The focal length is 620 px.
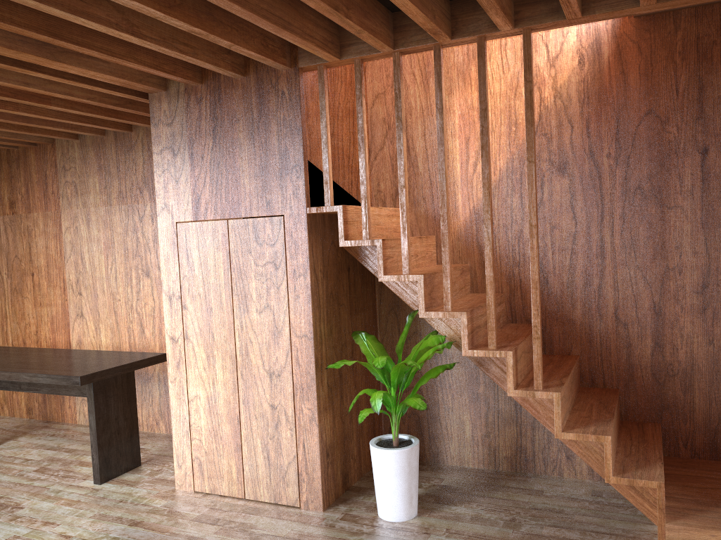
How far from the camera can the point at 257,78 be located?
323cm

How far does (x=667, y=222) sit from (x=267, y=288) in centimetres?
213

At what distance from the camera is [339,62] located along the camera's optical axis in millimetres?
3085

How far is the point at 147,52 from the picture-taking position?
119 inches

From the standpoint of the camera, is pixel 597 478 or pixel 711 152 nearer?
pixel 711 152

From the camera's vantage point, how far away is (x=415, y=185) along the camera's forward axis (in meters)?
3.80

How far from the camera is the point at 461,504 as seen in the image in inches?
129

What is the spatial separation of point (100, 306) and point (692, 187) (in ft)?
13.9

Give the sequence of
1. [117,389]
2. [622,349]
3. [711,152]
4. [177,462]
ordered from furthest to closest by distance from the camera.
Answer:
[117,389], [177,462], [622,349], [711,152]

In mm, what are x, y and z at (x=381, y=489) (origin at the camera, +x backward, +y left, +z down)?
(-3118, -53, 1081)

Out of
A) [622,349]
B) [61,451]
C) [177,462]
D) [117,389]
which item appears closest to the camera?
[622,349]

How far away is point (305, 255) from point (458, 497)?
5.06ft

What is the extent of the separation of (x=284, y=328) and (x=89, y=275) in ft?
8.09

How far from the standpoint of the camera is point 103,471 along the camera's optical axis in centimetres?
381

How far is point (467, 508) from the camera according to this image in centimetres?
323

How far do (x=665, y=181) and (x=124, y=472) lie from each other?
3620mm

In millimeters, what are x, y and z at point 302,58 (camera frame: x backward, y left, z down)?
(-3120, 342, -1075)

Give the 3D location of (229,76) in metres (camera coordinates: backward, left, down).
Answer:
(-3.30, 0.75, -1.04)

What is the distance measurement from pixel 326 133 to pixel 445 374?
1.63 meters

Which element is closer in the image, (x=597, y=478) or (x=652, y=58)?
(x=652, y=58)

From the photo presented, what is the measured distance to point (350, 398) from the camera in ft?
11.8

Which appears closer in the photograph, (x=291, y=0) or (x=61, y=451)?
(x=291, y=0)

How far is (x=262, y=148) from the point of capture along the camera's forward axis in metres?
3.25
